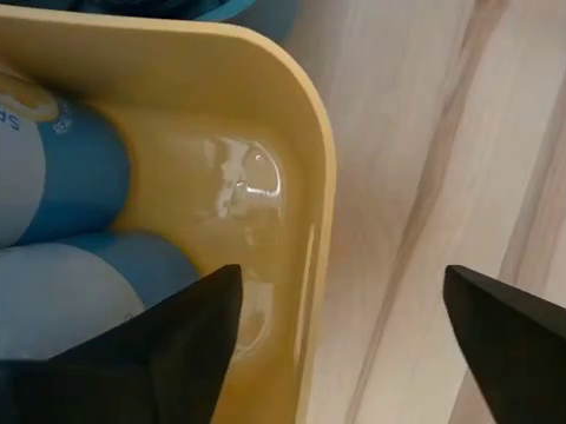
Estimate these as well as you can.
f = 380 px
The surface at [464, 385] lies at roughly 17.1 cm from the camera.
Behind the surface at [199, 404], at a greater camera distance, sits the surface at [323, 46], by 9.3 cm.
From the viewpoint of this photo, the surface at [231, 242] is 17.7 cm away.
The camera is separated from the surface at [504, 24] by 16.0 cm.
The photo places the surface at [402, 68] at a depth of 16.7 cm.
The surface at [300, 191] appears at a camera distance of 16.6 cm.
